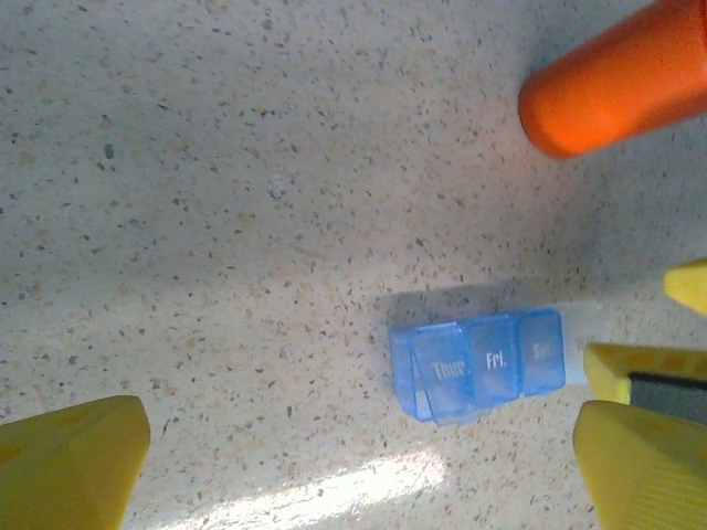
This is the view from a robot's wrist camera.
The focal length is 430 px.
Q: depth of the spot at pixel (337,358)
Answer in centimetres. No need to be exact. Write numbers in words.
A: Nineteen centimetres.
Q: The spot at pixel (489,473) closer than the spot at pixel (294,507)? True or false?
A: False.
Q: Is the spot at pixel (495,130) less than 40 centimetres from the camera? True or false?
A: True.
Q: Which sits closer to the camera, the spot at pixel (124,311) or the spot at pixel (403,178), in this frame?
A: The spot at pixel (124,311).
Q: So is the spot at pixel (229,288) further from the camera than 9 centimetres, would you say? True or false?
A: True.
